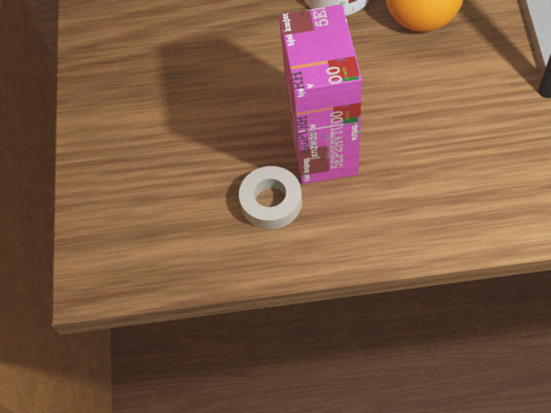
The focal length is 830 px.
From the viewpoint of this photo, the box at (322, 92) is 70 cm away.
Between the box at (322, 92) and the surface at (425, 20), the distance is 23 cm.
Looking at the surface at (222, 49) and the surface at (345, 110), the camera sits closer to the surface at (345, 110).
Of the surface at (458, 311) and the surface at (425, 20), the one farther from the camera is the surface at (458, 311).
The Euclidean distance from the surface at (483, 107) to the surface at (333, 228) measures 21 cm.
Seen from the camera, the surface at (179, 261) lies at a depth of 80 cm.
